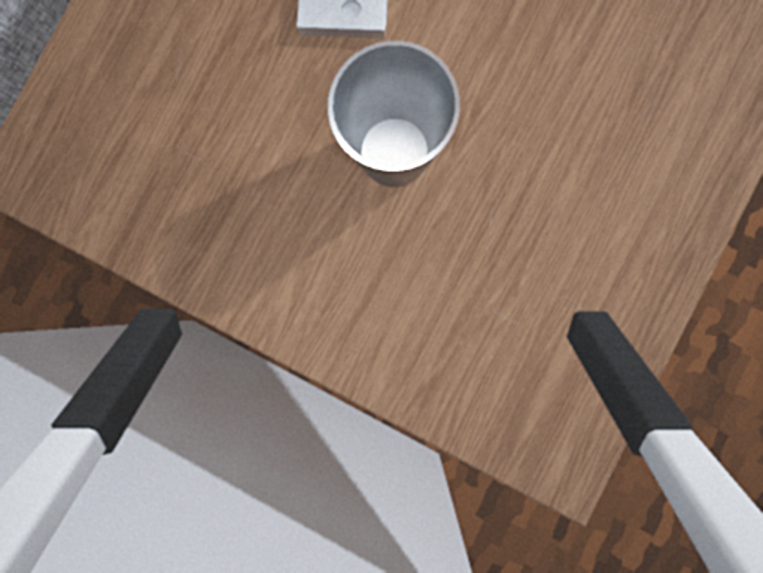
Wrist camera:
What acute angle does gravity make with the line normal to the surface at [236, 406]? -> 90°
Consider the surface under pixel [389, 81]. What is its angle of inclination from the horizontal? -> 81°
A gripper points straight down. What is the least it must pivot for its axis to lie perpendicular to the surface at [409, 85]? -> 81°
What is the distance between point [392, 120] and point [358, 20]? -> 9 centimeters
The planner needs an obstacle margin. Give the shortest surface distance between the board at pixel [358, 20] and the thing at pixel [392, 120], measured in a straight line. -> 7 centimeters
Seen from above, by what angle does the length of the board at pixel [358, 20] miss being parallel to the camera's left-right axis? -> 86°
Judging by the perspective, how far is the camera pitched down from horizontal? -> 87°
